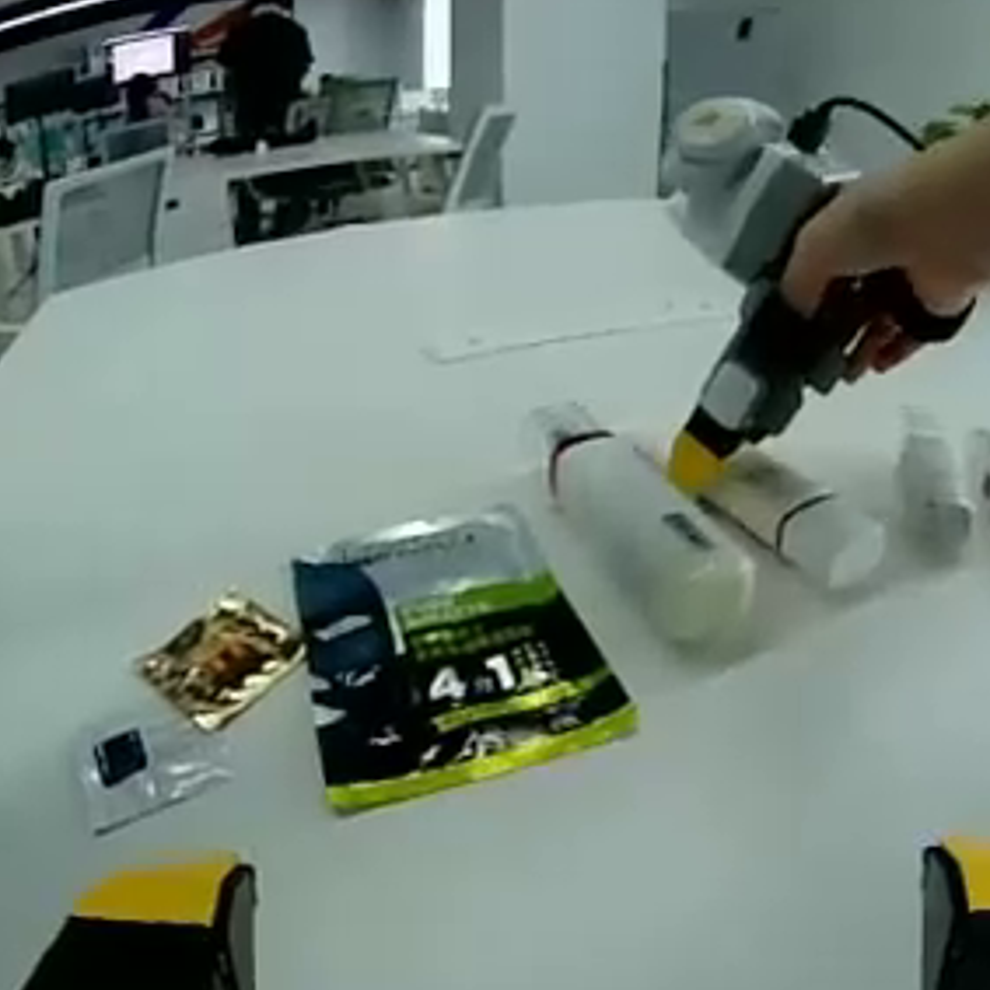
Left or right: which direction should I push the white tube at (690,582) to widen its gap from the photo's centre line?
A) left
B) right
B
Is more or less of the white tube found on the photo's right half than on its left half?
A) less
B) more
B
